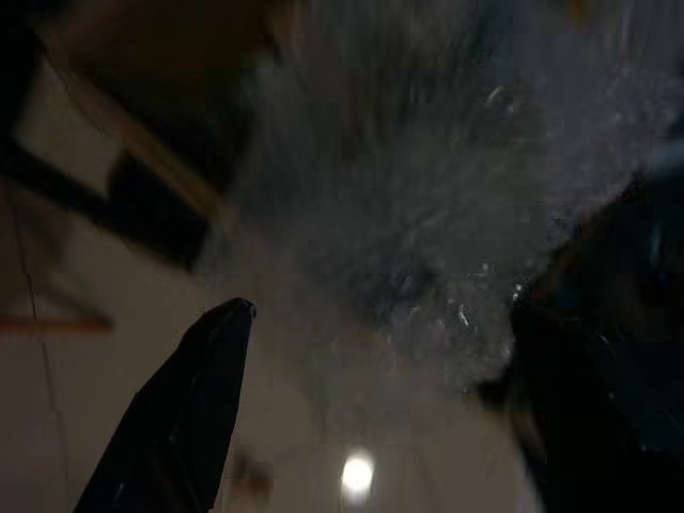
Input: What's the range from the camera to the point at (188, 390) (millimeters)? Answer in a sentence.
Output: From the lens, the point at (188, 390) is about 74 mm away.
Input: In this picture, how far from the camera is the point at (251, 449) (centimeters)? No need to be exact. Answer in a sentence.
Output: The distance from the camera to the point at (251, 449) is 77 cm.
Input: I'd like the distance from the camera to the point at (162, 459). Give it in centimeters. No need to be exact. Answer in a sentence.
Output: The point at (162, 459) appears at a camera distance of 7 cm.
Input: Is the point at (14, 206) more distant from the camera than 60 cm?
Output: Yes.
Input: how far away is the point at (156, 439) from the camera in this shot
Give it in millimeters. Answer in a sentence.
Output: Measured from the camera, the point at (156, 439) is 66 mm away.
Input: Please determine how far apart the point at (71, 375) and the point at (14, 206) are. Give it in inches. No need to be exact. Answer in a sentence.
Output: The point at (14, 206) lies at a distance from the point at (71, 375) of about 14 in.
